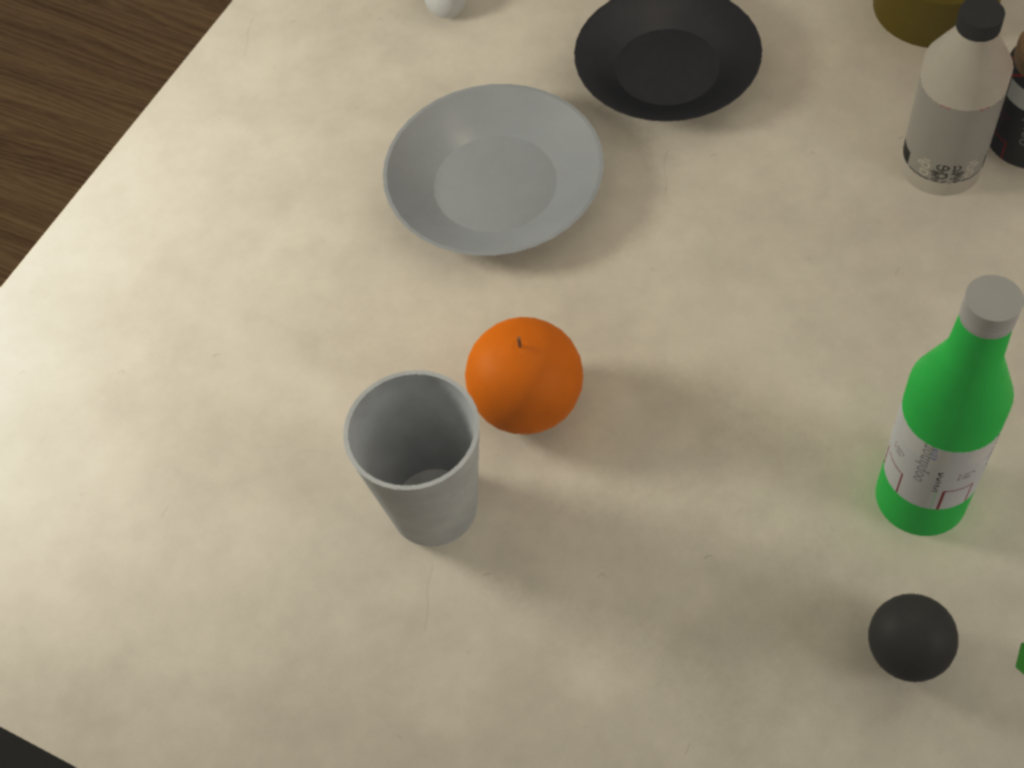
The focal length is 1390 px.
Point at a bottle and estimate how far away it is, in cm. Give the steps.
Pixel: (951, 414)
Endpoints: (906, 385), (1003, 424)
Size in the image = √((1003 − 906)² + (424 − 385)²) = 105 px
Real size ≈ 5.8 cm
Depth = focal length × real size ÷ size in the image = 1390 × 5.8 ÷ 105 = 76.8 cm
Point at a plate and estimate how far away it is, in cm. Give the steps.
Pixel: (668, 57)
Endpoints: (575, 61), (761, 61)
Size in the image = 761 − 575 = 186 px
Real size ≈ 15.0 cm
Depth = focal length × real size ÷ size in the image = 1390 × 15.0 ÷ 186 = 112.1 cm
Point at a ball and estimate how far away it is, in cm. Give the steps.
Pixel: (913, 637)
Endpoints: (872, 617), (953, 658)
Size in the image = √((953 − 872)² + (658 − 617)²) = 91 px
Real size ≈ 5.2 cm
Depth = focal length × real size ÷ size in the image = 1390 × 5.2 ÷ 91 = 79.4 cm
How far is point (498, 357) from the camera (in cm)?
92.9
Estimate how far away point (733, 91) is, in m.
1.107
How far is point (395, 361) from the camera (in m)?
1.021
